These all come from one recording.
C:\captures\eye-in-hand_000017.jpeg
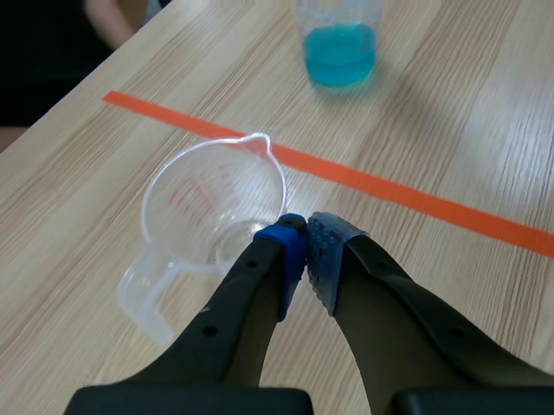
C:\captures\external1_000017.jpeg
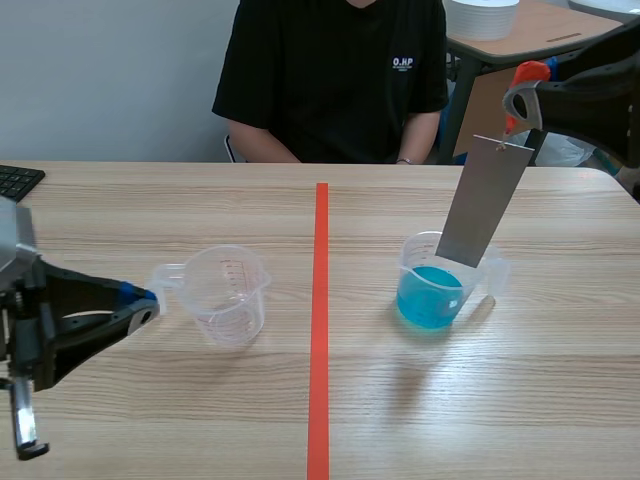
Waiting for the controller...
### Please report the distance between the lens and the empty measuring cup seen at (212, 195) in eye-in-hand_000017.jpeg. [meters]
0.266

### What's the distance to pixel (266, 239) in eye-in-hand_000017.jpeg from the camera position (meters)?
0.103

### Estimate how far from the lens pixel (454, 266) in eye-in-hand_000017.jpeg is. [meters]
0.248

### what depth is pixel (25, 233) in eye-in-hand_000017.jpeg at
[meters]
0.341

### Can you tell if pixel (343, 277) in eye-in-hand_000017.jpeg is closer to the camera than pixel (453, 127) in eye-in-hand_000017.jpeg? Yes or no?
Yes.

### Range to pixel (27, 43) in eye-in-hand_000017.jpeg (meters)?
0.541

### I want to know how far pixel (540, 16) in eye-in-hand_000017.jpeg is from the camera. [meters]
0.369

